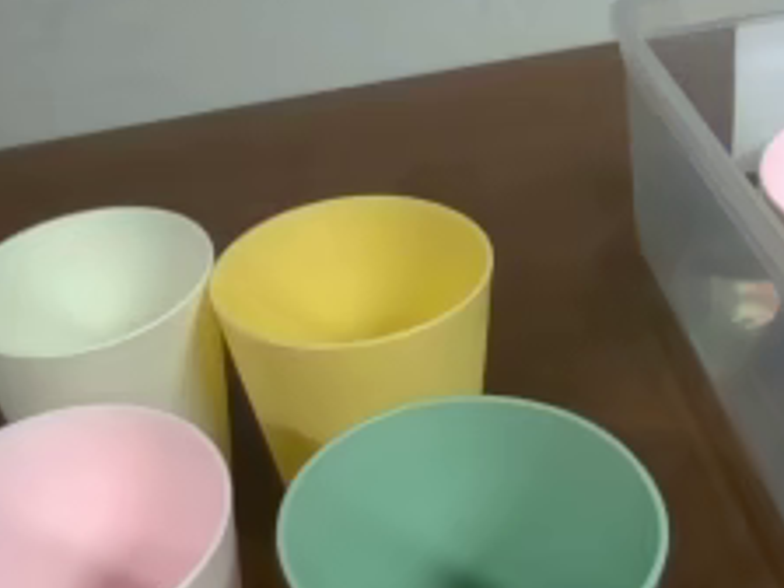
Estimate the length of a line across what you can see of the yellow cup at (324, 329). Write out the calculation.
Real span ~ 7.5 cm
Endpoints: (235, 366), (491, 261)
Span in the image = sqrt((491 - 235)**2 + (366 - 261)**2) = 277 px
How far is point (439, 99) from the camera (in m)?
0.591
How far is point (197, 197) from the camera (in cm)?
53.5
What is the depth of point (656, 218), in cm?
40.9
